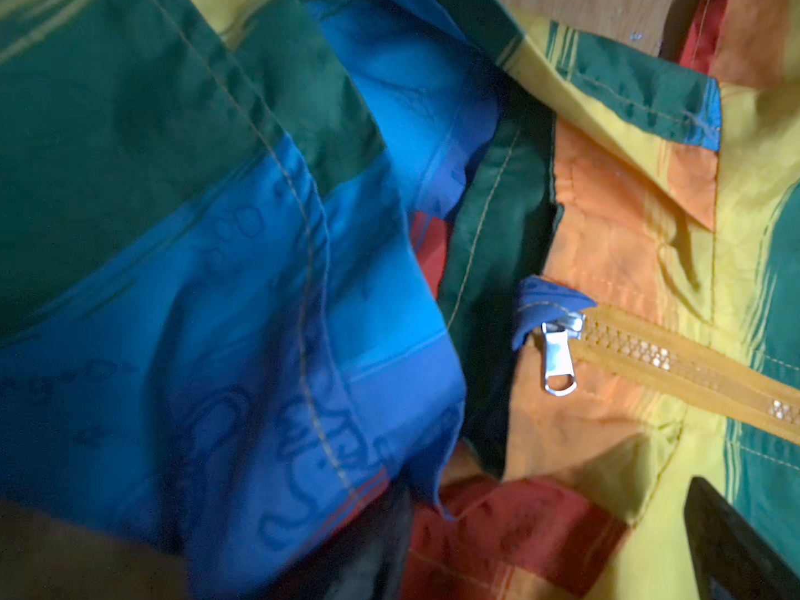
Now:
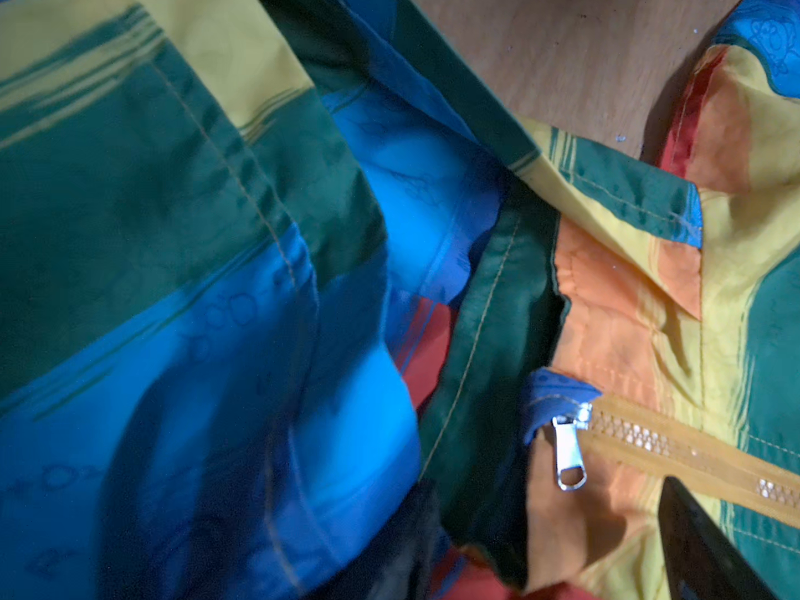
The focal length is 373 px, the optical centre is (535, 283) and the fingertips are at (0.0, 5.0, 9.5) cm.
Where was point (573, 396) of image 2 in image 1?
[563, 303]
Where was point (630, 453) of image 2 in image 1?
[626, 364]
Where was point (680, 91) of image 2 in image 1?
out of view
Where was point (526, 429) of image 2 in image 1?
[513, 335]
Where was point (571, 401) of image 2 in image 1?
[560, 308]
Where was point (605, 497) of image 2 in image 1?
[597, 405]
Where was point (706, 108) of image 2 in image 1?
out of view
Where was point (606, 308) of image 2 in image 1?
[607, 218]
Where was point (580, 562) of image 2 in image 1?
[565, 461]
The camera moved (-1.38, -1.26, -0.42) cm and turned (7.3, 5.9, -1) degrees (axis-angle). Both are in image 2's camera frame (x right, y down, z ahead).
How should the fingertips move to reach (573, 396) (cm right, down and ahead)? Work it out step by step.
In image 1: (563, 303)
Lens distortion: small
Corrected for the turn = (563, 303) rotated by (-7.3, -5.9, 1) degrees = (524, 351)
Parallax in x = 524 - 573 = -49 px
Pixels from centre = 524 - 535 = -11 px
Depth = (focal length * move right - pixels from centre * move ahead) / parallax = (373 * (-1.38) - (-11) * (-0.42)) / (-49) = (-514.74 - 4.62) / (-49) = -519.36 / (-49) = 10.6 cm
Right of the camera ~ 1.1 cm
Down from the camera ~ 3.0 cm
From the fingertips = (right, down, depth) - fingertips = (1.1, 3.0, 10.6) - (0.0, 5.0, 9.5) = (1.1, -2.0, 1.1) cm
Is that point where the fingertips would close? no
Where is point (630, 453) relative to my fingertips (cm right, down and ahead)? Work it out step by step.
In image 1: (626, 364)
Lens distortion: small
Corrected for the turn = (626, 364) rotated by (-7.3, -5.9, 1) degrees = (587, 415)
Parallax in x = 587 - 630 = -43 px
Pixels from centre = 587 - 535 = 52 px
Depth = (focal length * move right - pixels from centre * move ahead) / parallax = (373 * (-1.38) - 52 * (-0.42)) / (-43) = (-514.74 - (-21.84)) / (-43) = -492.9 / (-43) = 11.5 cm
Right of the camera ~ 2.9 cm
Down from the camera ~ 4.9 cm
From the fingertips = (right, down, depth) - fingertips = (2.9, 4.9, 11.5) - (0.0, 5.0, 9.5) = (2.9, -0.1, 2.0) cm
Is that point where the fingertips would close? no
